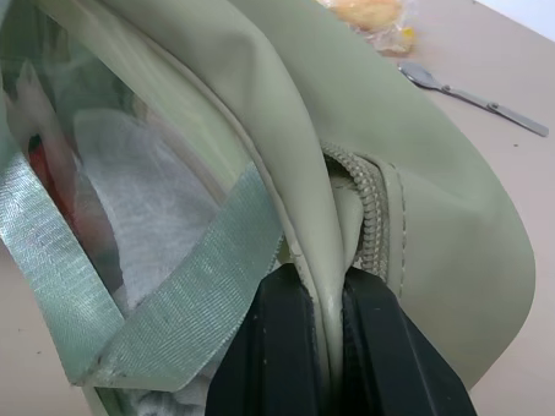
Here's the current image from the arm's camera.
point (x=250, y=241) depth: 103mm.
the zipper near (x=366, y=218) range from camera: 96mm.
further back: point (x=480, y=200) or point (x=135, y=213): Point (x=135, y=213).
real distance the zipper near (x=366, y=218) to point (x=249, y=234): 25mm.
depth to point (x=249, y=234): 103mm.
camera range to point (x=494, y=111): 428mm.
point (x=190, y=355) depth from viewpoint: 119mm.
